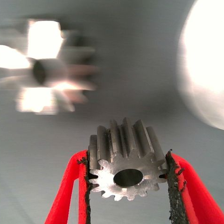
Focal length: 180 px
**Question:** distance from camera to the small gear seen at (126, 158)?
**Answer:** Roughly 8.2cm.

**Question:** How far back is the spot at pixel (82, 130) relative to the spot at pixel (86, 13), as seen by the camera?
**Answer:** Just about 4.5cm.

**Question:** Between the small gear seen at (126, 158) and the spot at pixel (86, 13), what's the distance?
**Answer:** It's about 8.5cm.

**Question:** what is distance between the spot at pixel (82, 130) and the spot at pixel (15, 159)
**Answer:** That's roughly 7.0cm.

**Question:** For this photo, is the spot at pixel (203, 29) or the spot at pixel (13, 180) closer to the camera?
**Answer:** The spot at pixel (203, 29) is closest.

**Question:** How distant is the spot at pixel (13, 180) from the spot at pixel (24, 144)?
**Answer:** Just about 5.0cm.

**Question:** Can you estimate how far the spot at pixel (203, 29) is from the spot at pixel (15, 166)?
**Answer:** Close to 18.7cm.

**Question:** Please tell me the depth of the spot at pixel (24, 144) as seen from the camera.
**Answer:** About 15.4cm.

